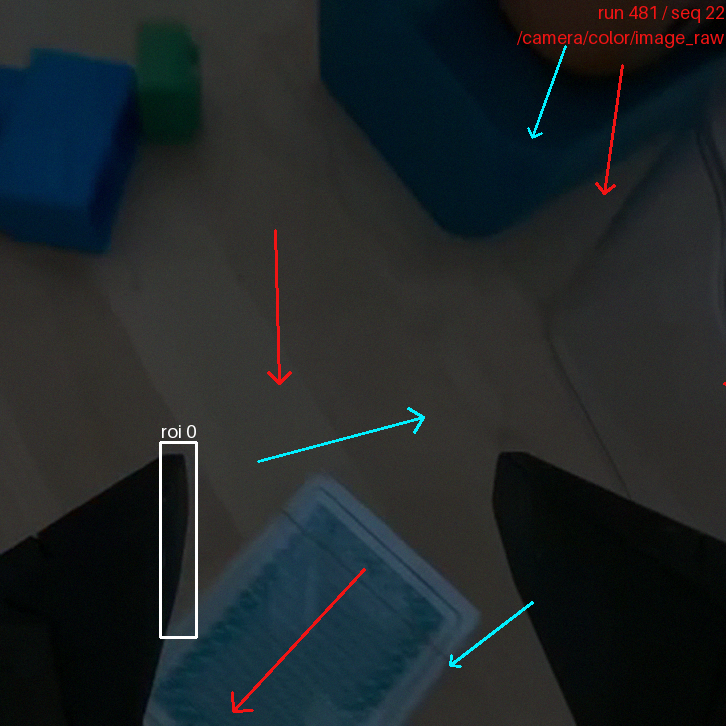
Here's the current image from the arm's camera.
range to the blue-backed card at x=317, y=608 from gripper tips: 0.117 m
